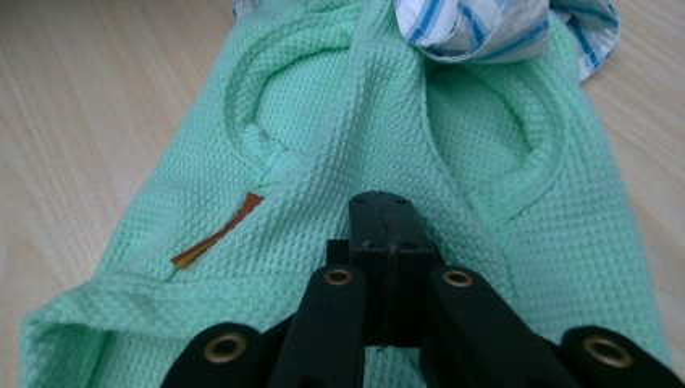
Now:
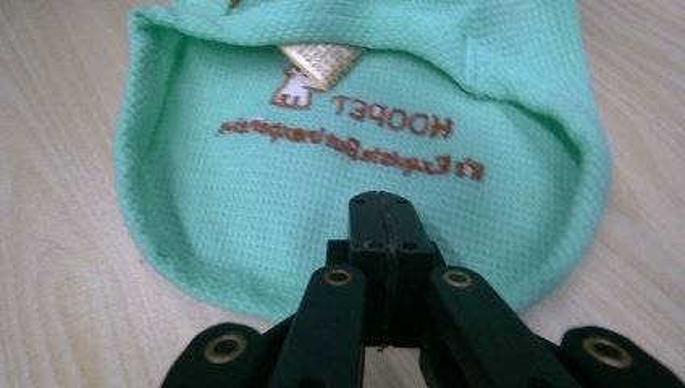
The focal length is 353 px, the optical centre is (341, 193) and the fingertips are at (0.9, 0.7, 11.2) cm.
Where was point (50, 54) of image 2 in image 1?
[55, 110]
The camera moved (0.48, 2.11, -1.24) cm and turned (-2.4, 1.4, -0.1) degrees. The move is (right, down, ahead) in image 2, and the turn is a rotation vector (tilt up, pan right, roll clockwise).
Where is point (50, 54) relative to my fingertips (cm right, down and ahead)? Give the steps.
In image 1: (55, 110)
Lens distortion: small
Corrected for the turn = (55, 110) rotated by (2.4, -1.4, 0.1) degrees = (37, 92)
Shift in y = 92 - 54 = 38 px
Pixels from centre = 92 - 193 = -101 px
Depth = (focal length * move down - pixels from centre * move ahead) / shift = (353 * 2.11 - (-101) * (-1.24)) / 38 = (744.83 - 125.24) / 38 = 619.59 / 38 = 16.3 cm
Right of the camera ≈ -13.6 cm
Down from the camera ≈ -6.5 cm
Offset = (right, down, depth) - fingertips = (-13.6, -6.5, 16.3) - (0.9, 0.7, 11.2) = (-14.5, -7.2, 5.1) cm
Between the fingers? no
